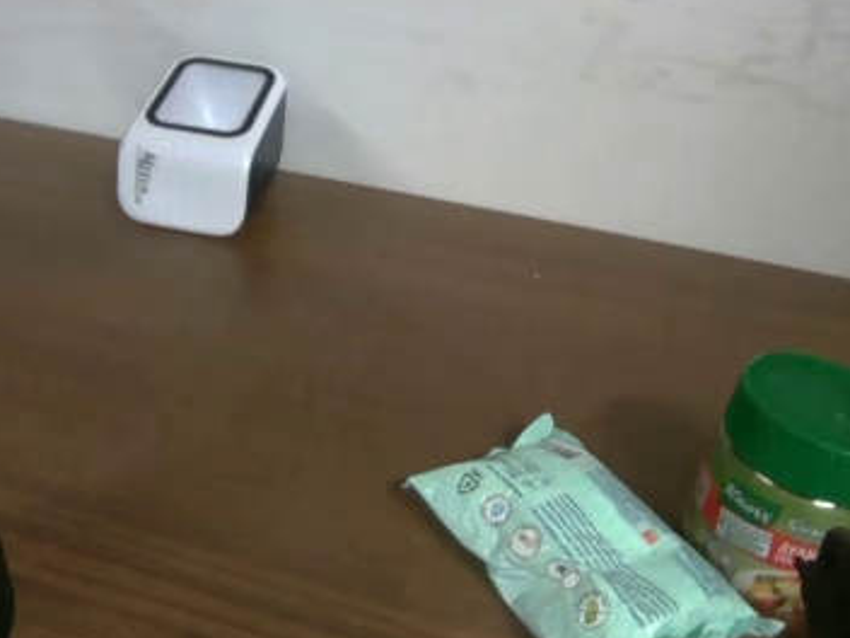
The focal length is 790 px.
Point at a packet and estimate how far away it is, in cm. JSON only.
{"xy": [612, 588], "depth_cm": 26.2}
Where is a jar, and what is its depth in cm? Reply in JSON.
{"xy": [822, 443], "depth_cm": 26.9}
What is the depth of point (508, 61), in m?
0.574
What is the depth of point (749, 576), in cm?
30.0
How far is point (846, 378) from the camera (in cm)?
30.3
